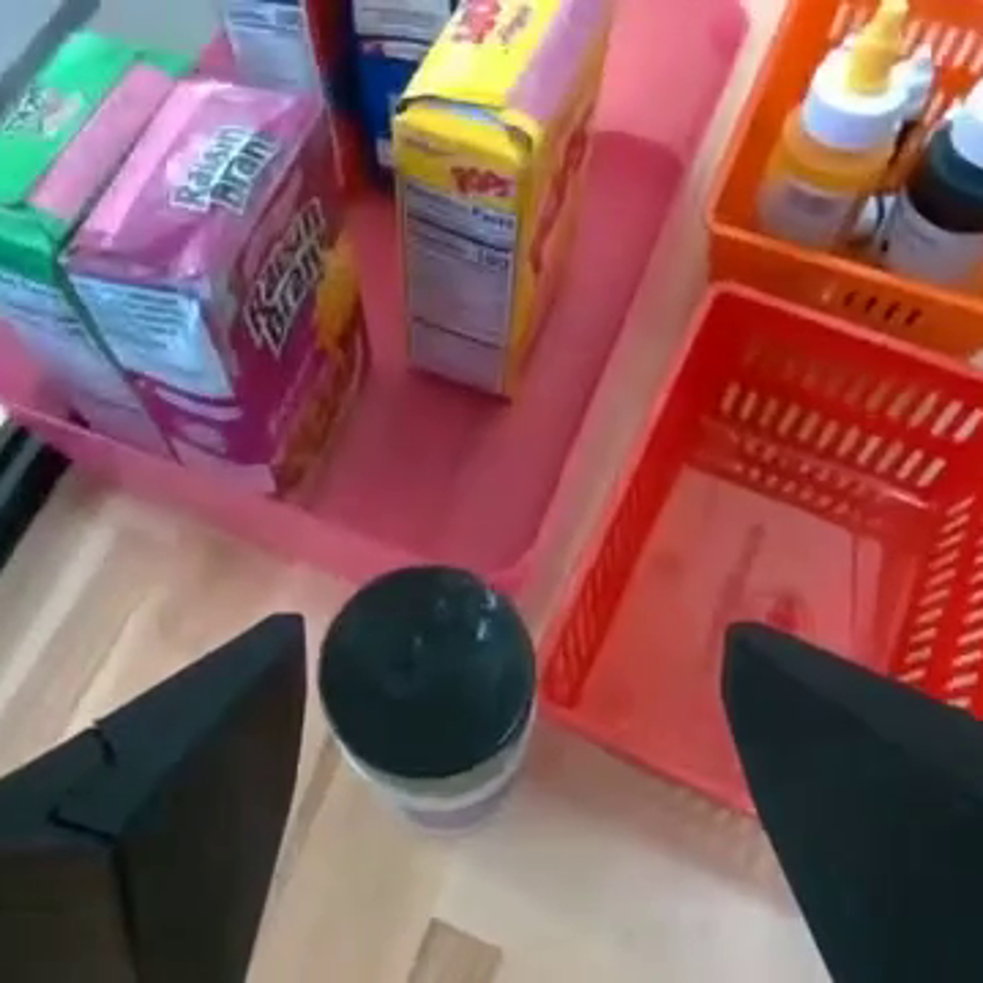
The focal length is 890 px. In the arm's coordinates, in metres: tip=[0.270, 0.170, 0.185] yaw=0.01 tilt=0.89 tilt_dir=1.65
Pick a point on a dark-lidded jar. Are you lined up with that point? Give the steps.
Dark-lidded jar: pixel (427, 692)
Going straight down, the gripper lands at: (526, 873)
Error right in the picture ≈ -0.018 m
Error up in the picture ≈ 0.019 m
Picture right, in the arm's axes = (cos(yaw), sin(yaw)) = (cos(0.01), sin(0.01)) = (1.000, 0.010)
Picture up, in the arm's axes = (-sin(yaw), cos(yaw)) = (-0.010, 1.000)
Move = error right × picture right + error up × picture up = -0.018 × (1.000, 0.010) + 0.019 × (-0.010, 1.000) = (-0.018, 0.019) m
Target = tip + move = (0.270, 0.170) + (-0.018, 0.019) = (0.252, 0.189) m
Distance to move = √((-0.018)² + 0.019²) = 0.026 m
Lined up (within 0.02 m)? 0.026 ≥ 0.02, so no
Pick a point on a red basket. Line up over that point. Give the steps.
Red basket: pixel (798, 558)
Going straight down, the gripper lands at: (526, 873)
Error right in the picture ≈ 0.098 m
Error up in the picture ≈ 0.098 m
Picture right, in the arm's axes = (cos(yaw), sin(yaw)) = (cos(0.01), sin(0.01)) = (1.000, 0.010)
Picture up, in the arm's axes = (-sin(yaw), cos(yaw)) = (-0.010, 1.000)
Move = error right × picture right + error up × picture up = 0.098 × (1.000, 0.010) + 0.098 × (-0.010, 1.000) = (0.097, 0.099) m
Target = tip + move = (0.270, 0.170) + (0.097, 0.099) = (0.367, 0.269) m
Distance to move = √(0.097² + 0.099²) = 0.139 m
Already lined up (within 0.02 m)? 0.139 ≥ 0.02, so no
